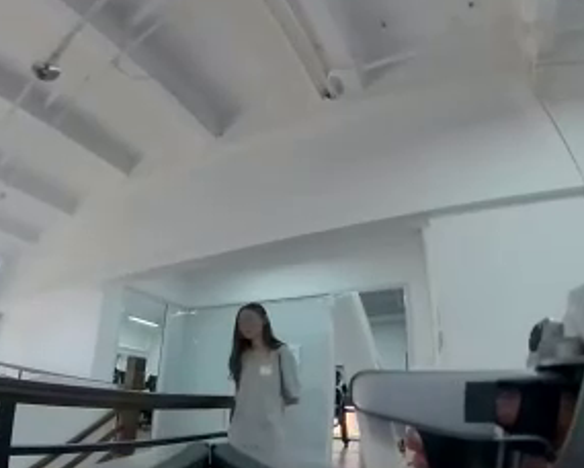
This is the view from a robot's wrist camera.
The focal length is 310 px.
**depth check: the spot at (74, 349) vs the spot at (351, 146), which is farther**
The spot at (74, 349).

**Which is closer: the spot at (87, 68), the spot at (185, 401)?**
The spot at (185, 401).

**How far do you reckon the spot at (351, 146) is from the spot at (31, 48)?**
3.02 metres.

**Guess how far the spot at (294, 130) is from the lens.**
2.86 metres.

**How far away from the viewer does the spot at (437, 163) sit?**
2.19 metres.

